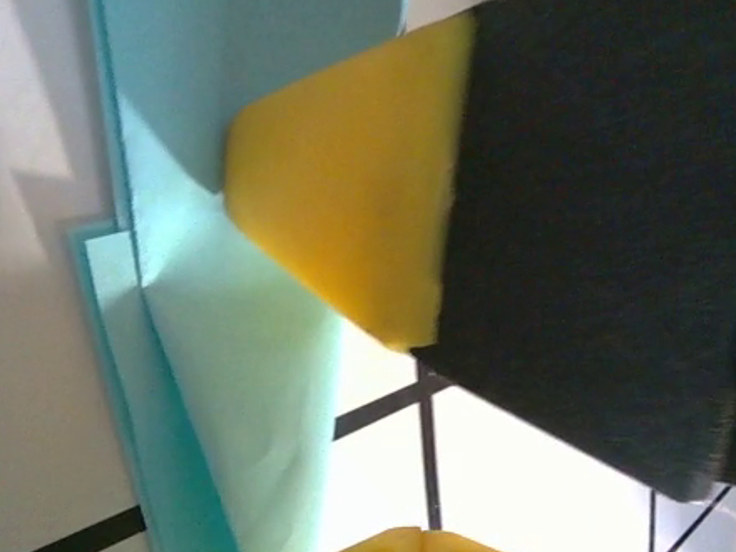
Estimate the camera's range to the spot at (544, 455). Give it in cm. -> 15.6 centimeters
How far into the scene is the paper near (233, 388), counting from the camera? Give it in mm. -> 97 millimeters
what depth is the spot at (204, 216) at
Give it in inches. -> 3.6 inches
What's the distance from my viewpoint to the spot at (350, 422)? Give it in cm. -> 11.3 centimeters
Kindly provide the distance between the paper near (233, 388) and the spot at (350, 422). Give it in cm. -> 2.5 centimeters
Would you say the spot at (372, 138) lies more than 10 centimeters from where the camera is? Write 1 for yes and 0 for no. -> 0
